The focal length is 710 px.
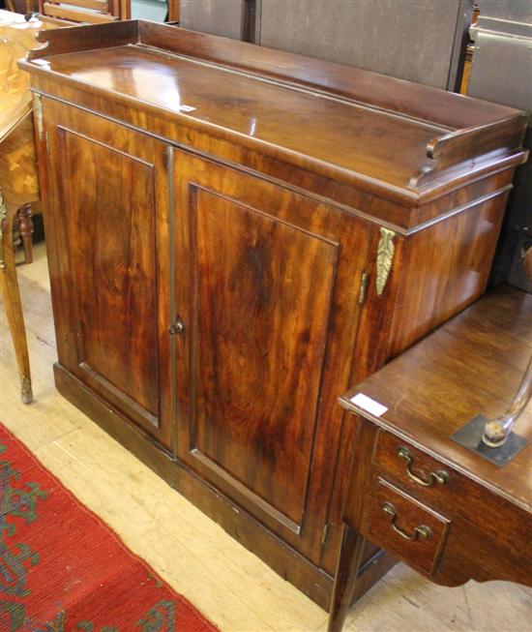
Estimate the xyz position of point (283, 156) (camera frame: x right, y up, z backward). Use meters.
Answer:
(0.03, 0.29, -1.31)

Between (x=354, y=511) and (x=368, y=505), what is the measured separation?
45mm

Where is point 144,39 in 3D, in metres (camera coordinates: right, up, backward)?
(-0.35, 0.81, -2.07)

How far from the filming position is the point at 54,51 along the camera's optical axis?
1.91m

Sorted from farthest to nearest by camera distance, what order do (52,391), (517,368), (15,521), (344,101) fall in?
(52,391) > (15,521) > (344,101) > (517,368)

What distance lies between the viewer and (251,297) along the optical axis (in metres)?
1.56

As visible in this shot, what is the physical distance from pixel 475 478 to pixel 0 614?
1203 millimetres

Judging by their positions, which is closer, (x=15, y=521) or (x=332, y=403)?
(x=332, y=403)

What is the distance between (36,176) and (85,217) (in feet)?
0.87

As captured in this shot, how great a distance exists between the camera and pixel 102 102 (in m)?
1.69

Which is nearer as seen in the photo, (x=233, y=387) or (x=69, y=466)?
(x=233, y=387)

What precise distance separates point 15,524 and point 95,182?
3.10 feet

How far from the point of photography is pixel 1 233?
2.11m

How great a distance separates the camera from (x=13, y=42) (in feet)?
7.84

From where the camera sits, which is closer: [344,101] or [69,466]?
[344,101]

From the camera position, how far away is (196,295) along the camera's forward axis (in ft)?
5.58

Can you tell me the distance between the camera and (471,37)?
4.87ft

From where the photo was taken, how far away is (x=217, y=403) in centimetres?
178

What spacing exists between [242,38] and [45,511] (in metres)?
1.41

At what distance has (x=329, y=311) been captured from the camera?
140cm

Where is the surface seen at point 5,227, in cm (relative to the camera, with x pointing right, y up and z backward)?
(-77, 26, -211)

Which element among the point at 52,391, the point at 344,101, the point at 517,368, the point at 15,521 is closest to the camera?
the point at 517,368

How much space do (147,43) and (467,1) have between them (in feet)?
3.20
